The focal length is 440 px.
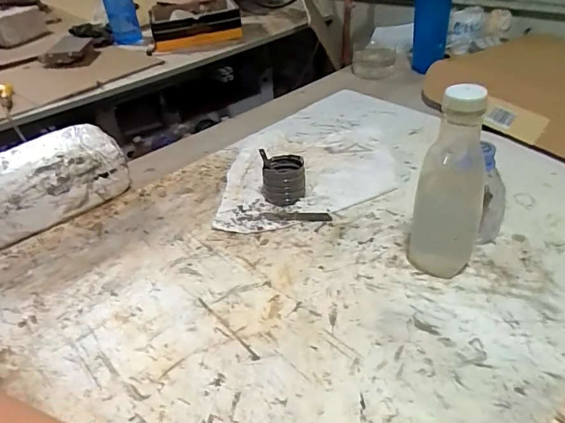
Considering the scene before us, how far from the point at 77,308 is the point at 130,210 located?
21.5 cm

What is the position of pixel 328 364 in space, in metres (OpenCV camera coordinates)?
(0.048, 0.160, 0.453)

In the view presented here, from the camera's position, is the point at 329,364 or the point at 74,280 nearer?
the point at 329,364

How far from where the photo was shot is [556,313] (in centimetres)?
47.9

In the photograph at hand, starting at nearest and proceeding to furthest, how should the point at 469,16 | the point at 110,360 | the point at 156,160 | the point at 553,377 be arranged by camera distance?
the point at 553,377 < the point at 110,360 < the point at 156,160 < the point at 469,16

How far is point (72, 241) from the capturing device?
668mm

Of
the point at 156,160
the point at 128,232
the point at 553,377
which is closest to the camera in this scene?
the point at 553,377

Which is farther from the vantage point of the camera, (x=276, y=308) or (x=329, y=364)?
(x=276, y=308)

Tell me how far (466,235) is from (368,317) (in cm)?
14.3

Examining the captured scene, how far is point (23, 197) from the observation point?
656 mm

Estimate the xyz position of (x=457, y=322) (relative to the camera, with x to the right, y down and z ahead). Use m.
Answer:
(0.193, 0.123, 0.480)

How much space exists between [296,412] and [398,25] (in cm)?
128.6

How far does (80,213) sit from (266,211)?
0.31m

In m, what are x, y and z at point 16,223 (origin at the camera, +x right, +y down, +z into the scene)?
(-0.408, 0.019, 0.668)

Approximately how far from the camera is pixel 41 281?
59.7 centimetres

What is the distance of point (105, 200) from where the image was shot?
75.1 centimetres

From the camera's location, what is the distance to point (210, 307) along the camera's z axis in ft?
1.74

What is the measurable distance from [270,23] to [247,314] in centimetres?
154.7

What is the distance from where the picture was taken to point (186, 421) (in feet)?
1.36

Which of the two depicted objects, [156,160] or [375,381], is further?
[156,160]

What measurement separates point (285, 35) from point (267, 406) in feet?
4.61

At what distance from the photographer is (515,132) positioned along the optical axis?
2.436ft

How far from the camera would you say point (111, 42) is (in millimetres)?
1788
